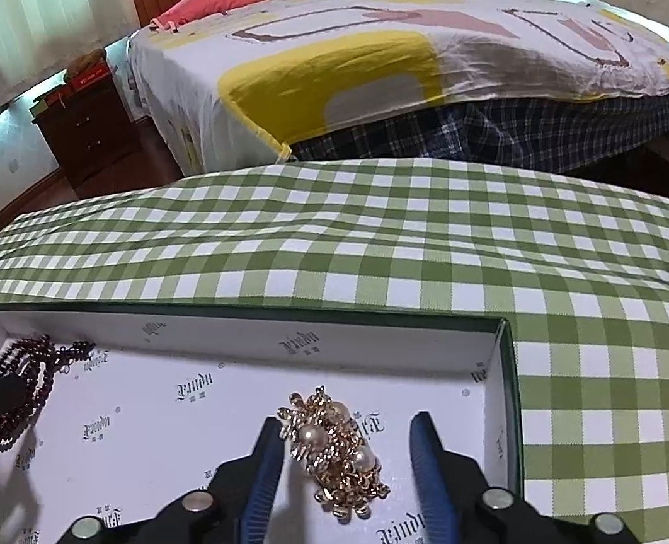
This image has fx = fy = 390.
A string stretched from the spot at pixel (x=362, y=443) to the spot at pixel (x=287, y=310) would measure 2 inches.
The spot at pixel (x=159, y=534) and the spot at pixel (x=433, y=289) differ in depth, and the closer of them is the spot at pixel (x=159, y=534).
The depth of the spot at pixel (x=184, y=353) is 7 inches.
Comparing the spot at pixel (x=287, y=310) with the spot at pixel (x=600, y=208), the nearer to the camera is the spot at pixel (x=287, y=310).
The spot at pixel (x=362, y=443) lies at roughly 5 inches from the camera.
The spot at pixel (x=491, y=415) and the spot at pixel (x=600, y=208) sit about 8 inches from each other.
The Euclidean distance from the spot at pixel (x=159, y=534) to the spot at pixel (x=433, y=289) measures 6 inches.
